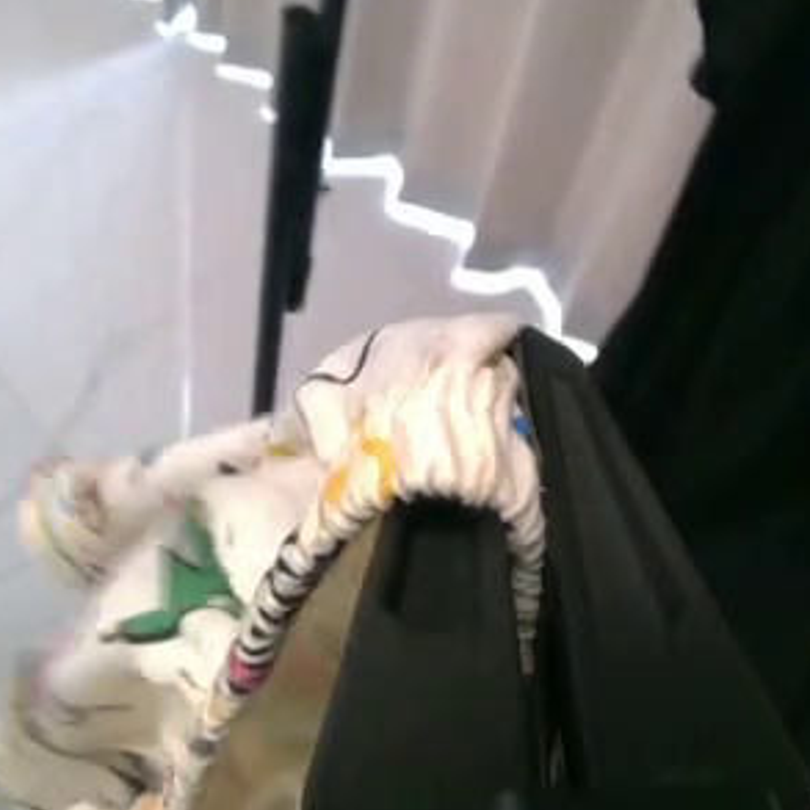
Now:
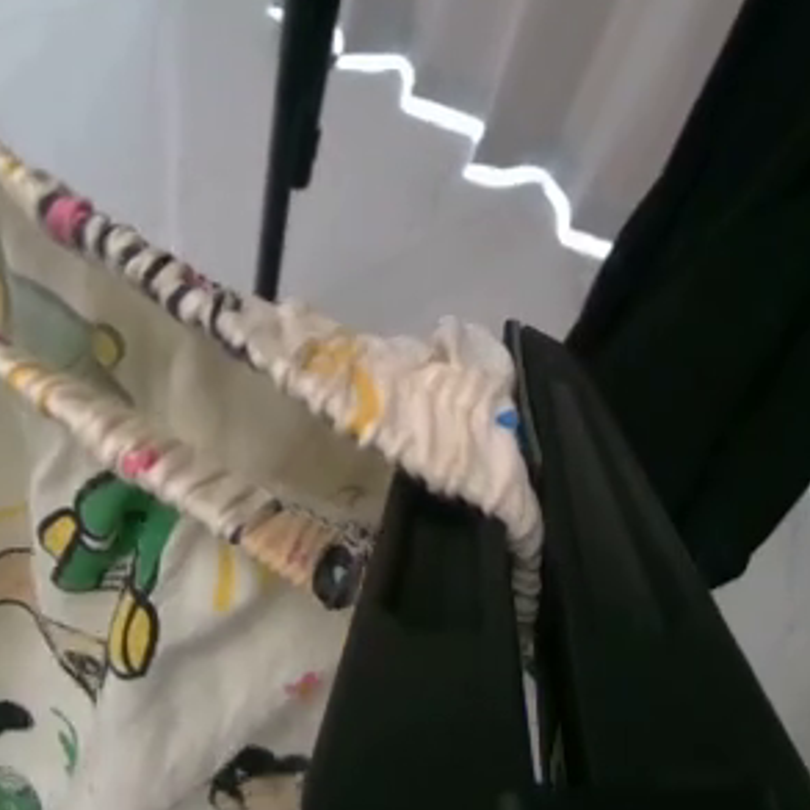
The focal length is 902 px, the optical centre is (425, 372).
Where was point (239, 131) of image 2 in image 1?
[244, 232]
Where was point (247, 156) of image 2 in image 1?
[251, 256]
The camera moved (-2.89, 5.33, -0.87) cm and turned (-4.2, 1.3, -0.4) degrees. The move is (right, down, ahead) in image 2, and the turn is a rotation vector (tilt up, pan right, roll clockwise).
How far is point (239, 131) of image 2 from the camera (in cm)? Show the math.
Same point in image 1: (244, 232)
Lens distortion: small
Corrected for the turn = (244, 232) rotated by (4.2, -1.3, 0.4) degrees = (221, 161)
Shift in y = 161 − 131 = 30 px
Pixels from centre = 161 − 372 = -211 px
Depth = (focal length × move down − pixels from centre × move ahead) / shift = (902 × 5.33 − (-211) × (-0.87)) / 30 = (4807.66 − 183.57) / 30 = 4624.09 / 30 = 154.1 cm
